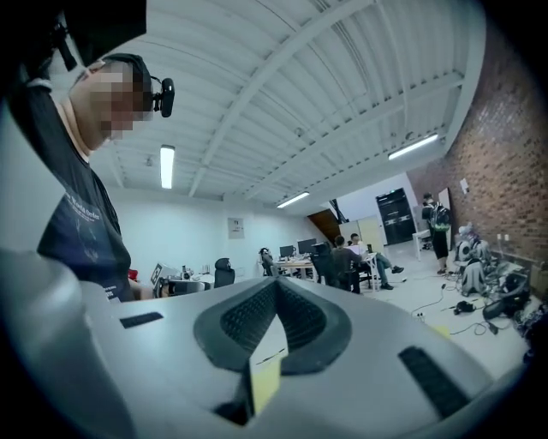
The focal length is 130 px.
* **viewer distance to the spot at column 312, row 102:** 4.6 feet
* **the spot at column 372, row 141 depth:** 7.0 feet
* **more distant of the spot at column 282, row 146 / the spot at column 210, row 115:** the spot at column 282, row 146
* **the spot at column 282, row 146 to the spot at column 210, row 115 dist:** 4.4 feet
